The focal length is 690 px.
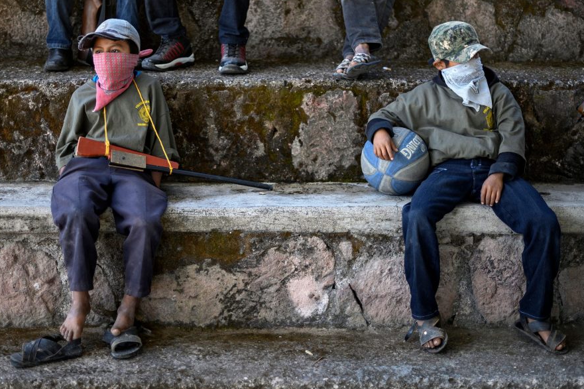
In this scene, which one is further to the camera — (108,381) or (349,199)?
(349,199)

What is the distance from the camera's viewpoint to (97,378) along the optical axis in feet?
8.35

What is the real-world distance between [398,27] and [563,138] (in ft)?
4.21

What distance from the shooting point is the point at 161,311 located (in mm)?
2963

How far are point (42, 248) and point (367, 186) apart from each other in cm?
149

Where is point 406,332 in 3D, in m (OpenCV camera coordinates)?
(0.49, 0.59, 2.95)

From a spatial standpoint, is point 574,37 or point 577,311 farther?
point 574,37

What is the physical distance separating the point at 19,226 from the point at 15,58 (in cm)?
172

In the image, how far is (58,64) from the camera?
371 cm

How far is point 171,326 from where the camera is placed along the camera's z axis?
9.77 feet

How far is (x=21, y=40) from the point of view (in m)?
4.19

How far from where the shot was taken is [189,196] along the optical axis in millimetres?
3084

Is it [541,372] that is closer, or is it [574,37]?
[541,372]

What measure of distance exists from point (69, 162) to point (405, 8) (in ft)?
7.46

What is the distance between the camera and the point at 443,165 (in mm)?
3004

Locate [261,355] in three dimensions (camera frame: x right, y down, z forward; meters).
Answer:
(-0.12, 0.64, 2.73)

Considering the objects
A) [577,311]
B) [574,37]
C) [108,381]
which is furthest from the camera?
[574,37]

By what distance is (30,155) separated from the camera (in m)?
3.37

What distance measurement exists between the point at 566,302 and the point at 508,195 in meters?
0.57

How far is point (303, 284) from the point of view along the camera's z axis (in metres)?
2.93

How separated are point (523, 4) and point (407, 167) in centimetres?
181

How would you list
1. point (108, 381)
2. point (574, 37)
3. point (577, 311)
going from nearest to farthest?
point (108, 381) < point (577, 311) < point (574, 37)

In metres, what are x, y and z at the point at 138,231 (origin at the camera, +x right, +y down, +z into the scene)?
(-0.60, 0.15, 2.72)
